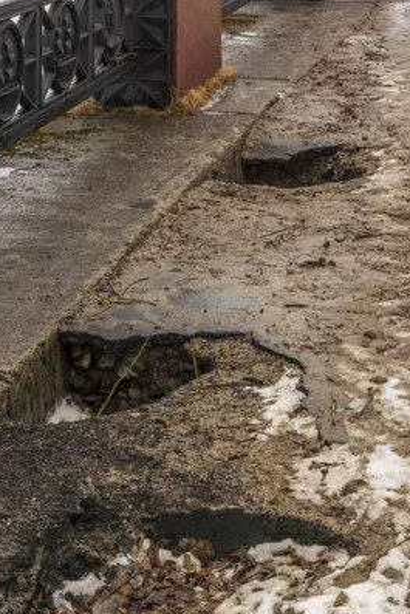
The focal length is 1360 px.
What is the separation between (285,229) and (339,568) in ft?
9.78

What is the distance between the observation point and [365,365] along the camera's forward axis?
480 centimetres

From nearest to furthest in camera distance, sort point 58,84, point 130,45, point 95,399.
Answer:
point 95,399
point 58,84
point 130,45

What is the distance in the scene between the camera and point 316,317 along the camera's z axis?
5.24 meters

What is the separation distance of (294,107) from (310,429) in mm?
4959

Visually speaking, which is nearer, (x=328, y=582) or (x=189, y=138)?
(x=328, y=582)

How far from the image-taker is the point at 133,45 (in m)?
8.36

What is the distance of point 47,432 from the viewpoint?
4290mm

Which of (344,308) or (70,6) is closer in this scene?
(344,308)

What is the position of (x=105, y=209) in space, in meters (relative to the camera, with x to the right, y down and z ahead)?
(-0.47, -0.46, 6.45)

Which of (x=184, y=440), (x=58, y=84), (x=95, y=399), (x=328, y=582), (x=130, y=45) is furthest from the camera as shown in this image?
(x=130, y=45)

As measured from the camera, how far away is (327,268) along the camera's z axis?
230 inches

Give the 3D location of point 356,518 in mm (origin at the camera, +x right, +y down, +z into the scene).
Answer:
(425, 594, 3796)

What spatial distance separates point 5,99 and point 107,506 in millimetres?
2844

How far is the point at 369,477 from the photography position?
400cm

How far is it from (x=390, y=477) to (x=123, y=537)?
0.81 meters

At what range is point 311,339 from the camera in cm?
502

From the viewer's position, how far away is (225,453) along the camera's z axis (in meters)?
4.16

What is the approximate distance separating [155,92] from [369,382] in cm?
420

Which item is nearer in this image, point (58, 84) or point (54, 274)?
point (54, 274)

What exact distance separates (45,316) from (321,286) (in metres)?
1.21

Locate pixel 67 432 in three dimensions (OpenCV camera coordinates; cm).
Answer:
(-44, 40, 430)

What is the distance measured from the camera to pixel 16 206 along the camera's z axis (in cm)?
651
